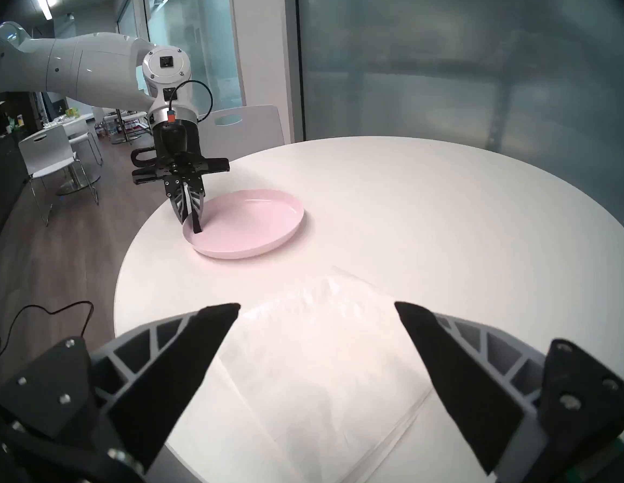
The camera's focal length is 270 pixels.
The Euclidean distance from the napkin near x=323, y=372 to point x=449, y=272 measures 20 centimeters.
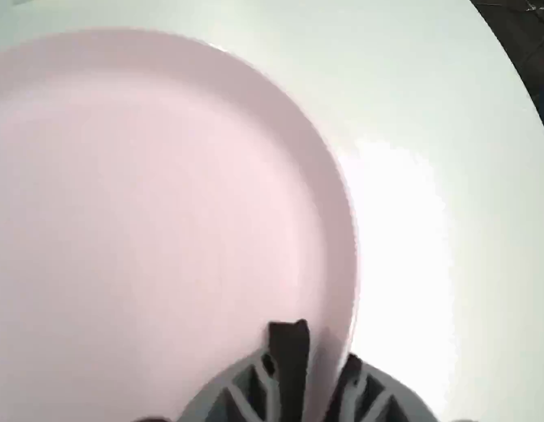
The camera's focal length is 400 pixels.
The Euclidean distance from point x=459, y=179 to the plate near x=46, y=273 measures 15 centimeters.
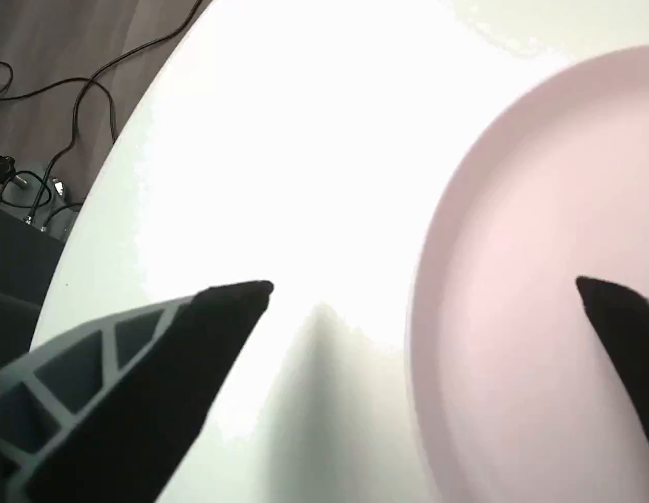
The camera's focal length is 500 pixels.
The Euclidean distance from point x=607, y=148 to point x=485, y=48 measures 6 centimeters.
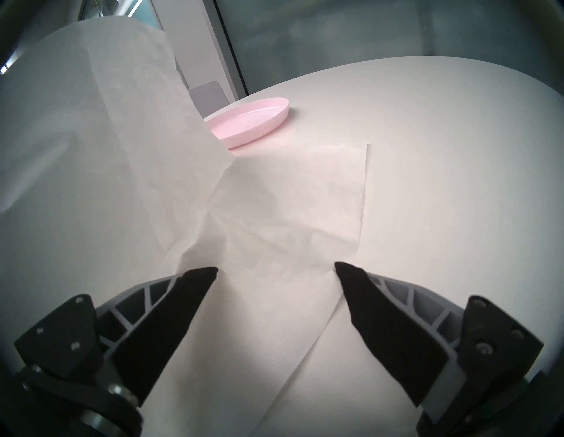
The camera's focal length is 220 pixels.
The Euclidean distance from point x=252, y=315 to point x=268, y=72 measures 119 centimeters.
